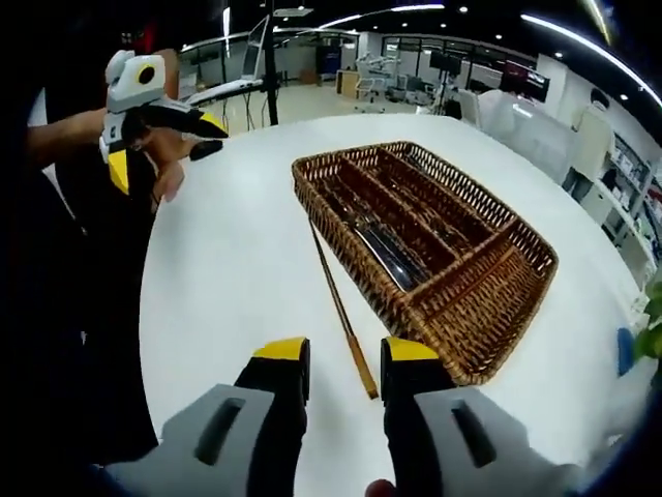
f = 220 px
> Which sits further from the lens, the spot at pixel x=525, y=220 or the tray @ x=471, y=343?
spot at pixel x=525, y=220
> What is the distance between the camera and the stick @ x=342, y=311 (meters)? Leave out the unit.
0.208
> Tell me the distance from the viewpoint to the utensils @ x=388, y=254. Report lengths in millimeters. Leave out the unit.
253
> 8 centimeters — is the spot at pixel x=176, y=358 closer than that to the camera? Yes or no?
no
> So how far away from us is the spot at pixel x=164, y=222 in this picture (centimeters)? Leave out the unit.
28.8
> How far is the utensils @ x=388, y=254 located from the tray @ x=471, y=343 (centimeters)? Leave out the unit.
14.0
